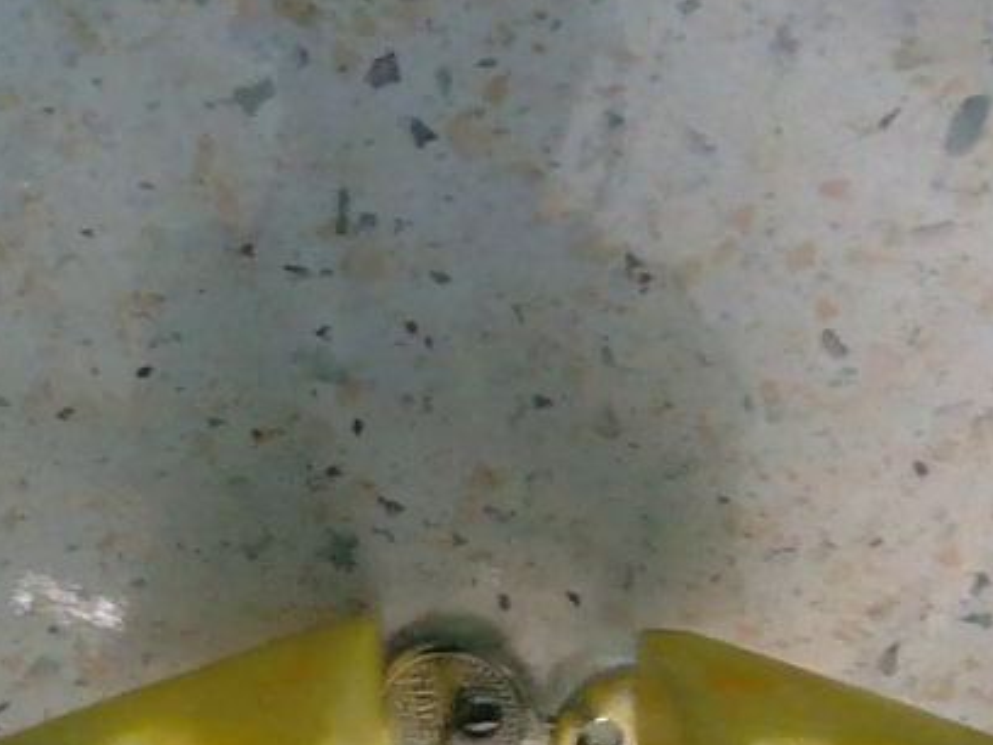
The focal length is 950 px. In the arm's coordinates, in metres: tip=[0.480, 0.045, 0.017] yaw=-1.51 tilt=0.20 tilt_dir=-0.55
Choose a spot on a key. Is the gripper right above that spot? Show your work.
Key: at (451, 699)
Spot straight below the gripper: (501, 656)
Gap right in the image ~ -0.005 m
Gap up in the image ~ -0.005 m
Image right, in the arm's axes = (cos(yaw), sin(yaw)) = (cos(-1.51), sin(-1.51)) = (0.061, -0.998)
Image up, in the arm's axes = (-sin(yaw), cos(yaw)) = (0.998, 0.061)
Move = gap right * image right + gap up * image up = -0.005 * (0.061, -0.998) + (-0.005) * (0.998, 0.061) = (-0.005, 0.005) m
Target = tip + move = (0.480, 0.045) + (-0.005, 0.005) = (0.475, 0.050) m
Length of the move = sqrt((-0.005)**2 + 0.005**2) = 0.007 m
Lined up (within 0.02 m)? 0.007 < 0.02, so yes
